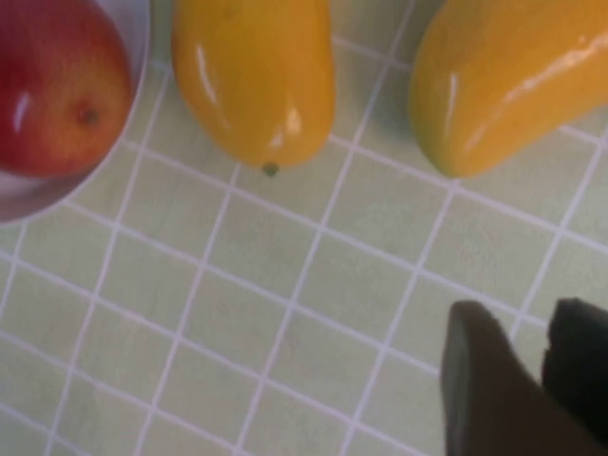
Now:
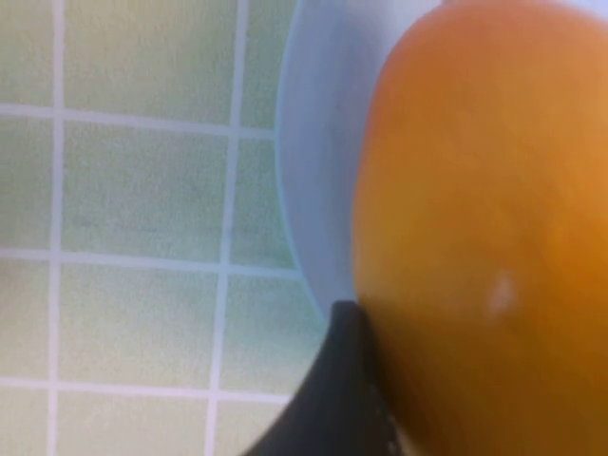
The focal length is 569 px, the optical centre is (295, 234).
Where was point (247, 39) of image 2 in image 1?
out of view
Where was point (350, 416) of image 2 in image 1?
on the gripper
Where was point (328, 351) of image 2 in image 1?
on the gripper
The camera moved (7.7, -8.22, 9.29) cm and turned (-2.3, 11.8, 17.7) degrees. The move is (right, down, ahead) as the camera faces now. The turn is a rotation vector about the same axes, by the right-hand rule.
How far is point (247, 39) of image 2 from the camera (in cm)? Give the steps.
In image 1: out of view, so can't triangulate
Depth by eye ≈ 16.5 cm
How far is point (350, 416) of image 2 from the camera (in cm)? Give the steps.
In image 1: it moves with the camera, so can't triangulate
Depth by eye ≈ 7.3 cm
